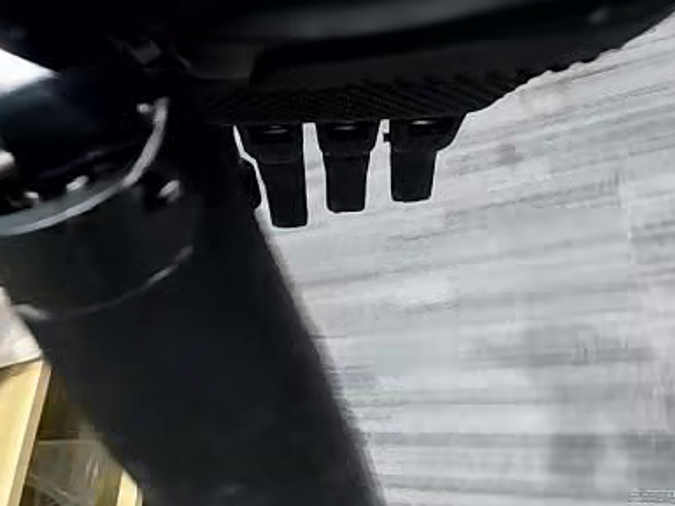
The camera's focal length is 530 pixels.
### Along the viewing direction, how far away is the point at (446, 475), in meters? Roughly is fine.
0.64 meters from the camera.

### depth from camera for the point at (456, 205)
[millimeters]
Looks like 772 millimeters.

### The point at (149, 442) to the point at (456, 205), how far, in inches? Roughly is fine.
29 inches

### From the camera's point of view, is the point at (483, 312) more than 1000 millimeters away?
Nope.

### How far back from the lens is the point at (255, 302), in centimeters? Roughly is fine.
Maybe 7 centimeters.

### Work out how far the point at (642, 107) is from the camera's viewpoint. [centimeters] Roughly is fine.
Its depth is about 73 centimeters.

